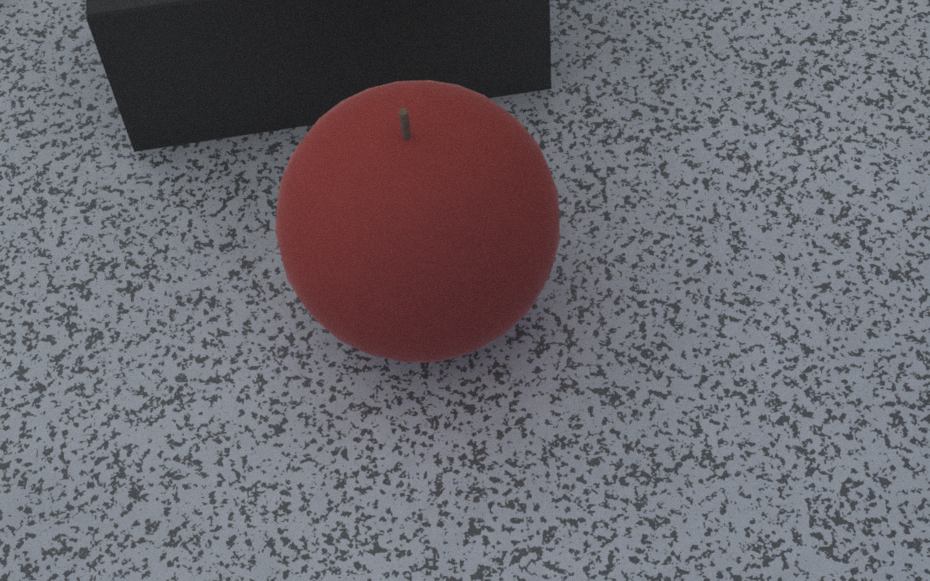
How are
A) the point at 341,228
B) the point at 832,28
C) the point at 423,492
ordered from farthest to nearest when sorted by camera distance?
1. the point at 832,28
2. the point at 423,492
3. the point at 341,228

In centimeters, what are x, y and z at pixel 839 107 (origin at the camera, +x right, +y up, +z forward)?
(12.1, 5.9, 50.9)

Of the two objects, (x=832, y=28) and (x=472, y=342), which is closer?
(x=472, y=342)

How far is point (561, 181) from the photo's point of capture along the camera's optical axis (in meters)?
0.50

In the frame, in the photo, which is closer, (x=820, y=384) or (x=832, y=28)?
(x=820, y=384)

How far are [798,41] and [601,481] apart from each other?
0.586ft

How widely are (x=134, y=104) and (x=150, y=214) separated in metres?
0.04

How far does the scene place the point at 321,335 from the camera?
0.47 meters

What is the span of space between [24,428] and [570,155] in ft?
0.62

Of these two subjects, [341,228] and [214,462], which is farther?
[214,462]

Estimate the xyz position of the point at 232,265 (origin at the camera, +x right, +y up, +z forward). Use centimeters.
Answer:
(-7.2, 0.8, 48.7)

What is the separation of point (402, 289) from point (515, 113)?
0.12m

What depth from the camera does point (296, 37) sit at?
48.3cm

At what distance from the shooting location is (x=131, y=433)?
1.491ft

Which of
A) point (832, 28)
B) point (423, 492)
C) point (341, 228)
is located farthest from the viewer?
point (832, 28)

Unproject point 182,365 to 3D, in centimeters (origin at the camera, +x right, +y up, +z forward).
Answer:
(-8.4, -2.2, 46.7)

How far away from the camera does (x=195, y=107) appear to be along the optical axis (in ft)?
1.65

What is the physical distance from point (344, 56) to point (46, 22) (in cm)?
12.6

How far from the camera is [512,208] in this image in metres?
0.42

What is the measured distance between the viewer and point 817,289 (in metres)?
0.47

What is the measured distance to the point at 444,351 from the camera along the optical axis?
43.1 cm

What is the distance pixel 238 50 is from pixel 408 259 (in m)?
0.11

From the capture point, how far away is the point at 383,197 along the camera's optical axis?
0.41 metres
